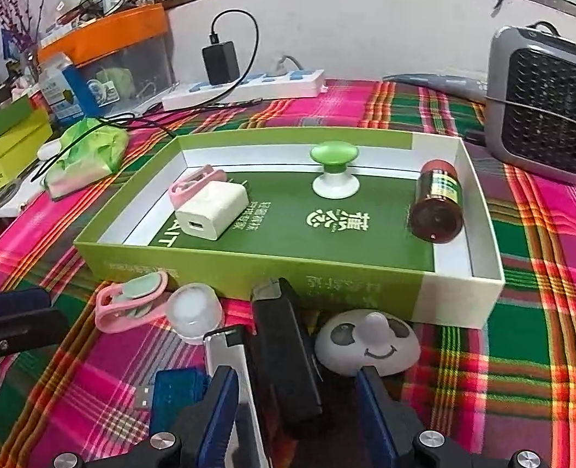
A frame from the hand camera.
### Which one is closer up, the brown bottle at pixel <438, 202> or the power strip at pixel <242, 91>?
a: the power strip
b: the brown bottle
b

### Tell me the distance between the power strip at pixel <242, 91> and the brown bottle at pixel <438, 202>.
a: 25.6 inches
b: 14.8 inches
b

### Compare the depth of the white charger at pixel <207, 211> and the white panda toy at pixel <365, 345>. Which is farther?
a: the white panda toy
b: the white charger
b

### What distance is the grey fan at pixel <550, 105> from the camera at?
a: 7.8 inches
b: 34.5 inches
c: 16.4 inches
a

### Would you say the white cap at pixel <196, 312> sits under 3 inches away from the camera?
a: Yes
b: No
b

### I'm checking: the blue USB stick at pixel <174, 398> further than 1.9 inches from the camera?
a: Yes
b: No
a

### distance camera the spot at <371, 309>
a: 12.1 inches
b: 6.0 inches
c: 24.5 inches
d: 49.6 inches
b

